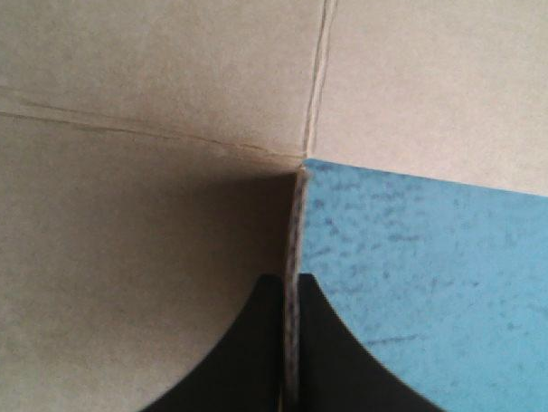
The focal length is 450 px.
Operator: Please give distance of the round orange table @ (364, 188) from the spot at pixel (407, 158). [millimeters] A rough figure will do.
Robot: can't see any round orange table
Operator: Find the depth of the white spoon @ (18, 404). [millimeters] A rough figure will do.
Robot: not in this picture
